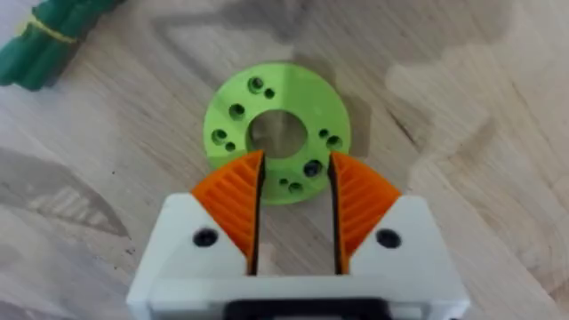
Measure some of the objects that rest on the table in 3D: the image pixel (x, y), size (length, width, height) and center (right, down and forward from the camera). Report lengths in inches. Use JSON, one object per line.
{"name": "green round disc", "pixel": [300, 92], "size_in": [3.3, 3.1, 0.8], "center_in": [-0.1, -0.7, 7.9]}

